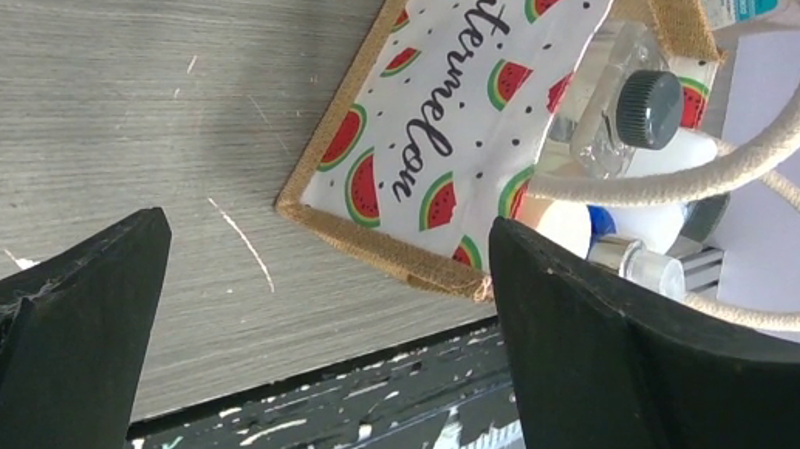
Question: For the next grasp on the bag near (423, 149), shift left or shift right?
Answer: Right

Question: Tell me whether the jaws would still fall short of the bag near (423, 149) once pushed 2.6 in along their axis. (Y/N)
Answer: Y

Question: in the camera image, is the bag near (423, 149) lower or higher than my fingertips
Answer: Higher

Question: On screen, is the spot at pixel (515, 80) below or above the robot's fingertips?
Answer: Above

